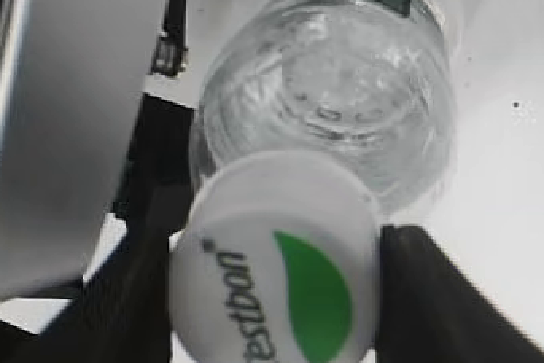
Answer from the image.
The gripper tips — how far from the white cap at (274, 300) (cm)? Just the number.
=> 1.5
